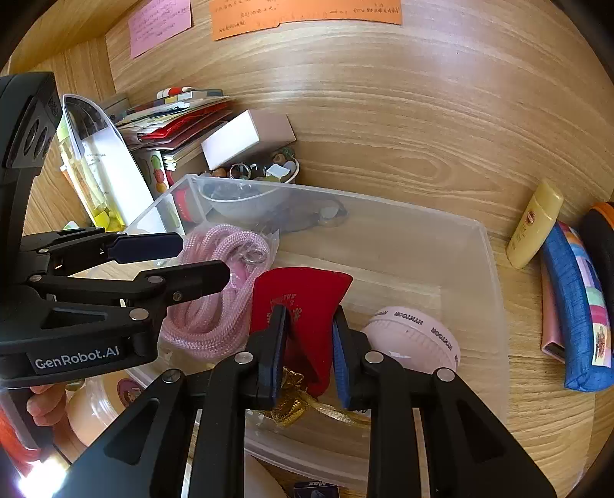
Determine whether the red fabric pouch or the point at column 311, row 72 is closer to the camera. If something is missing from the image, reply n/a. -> the red fabric pouch
